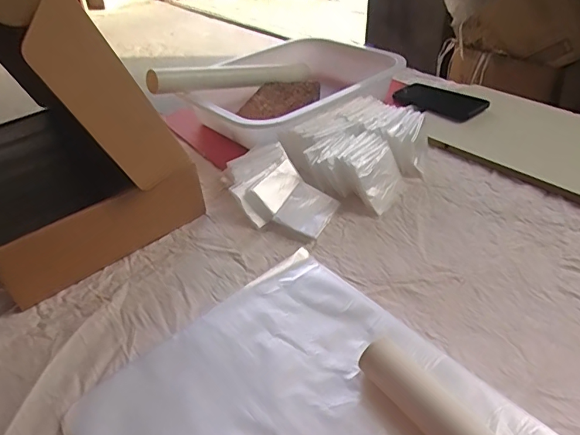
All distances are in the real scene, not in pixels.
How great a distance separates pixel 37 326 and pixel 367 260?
0.384m

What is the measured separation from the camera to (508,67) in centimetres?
151.8

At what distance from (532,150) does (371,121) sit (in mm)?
264

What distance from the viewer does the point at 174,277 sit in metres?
0.548

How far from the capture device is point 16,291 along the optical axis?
0.533 metres

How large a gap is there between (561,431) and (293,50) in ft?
2.853

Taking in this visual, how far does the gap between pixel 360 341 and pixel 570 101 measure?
1.440m

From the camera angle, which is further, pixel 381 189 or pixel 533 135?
pixel 533 135

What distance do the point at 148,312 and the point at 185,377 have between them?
114mm

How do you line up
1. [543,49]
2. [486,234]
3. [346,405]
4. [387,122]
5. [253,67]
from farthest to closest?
[543,49]
[253,67]
[387,122]
[486,234]
[346,405]

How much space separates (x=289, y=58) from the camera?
102.5 centimetres

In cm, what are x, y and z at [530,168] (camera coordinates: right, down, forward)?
(37.0, -7.5, 71.3)

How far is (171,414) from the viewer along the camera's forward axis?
0.409 meters

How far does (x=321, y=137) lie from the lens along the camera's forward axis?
67.8 cm

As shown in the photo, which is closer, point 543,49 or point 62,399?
point 62,399

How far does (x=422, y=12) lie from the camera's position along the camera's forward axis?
1852 millimetres

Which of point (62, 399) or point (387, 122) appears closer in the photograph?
point (62, 399)

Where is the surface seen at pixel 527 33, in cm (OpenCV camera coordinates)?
(73.8, -57.1, 144.2)

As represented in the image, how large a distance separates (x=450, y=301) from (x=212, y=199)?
1.176 feet

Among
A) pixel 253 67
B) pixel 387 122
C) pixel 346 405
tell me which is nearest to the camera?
pixel 346 405

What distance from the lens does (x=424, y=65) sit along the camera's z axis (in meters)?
1.947

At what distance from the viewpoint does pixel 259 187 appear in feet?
2.072

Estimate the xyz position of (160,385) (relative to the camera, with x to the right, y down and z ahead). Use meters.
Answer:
(-0.120, 0.156, 0.430)
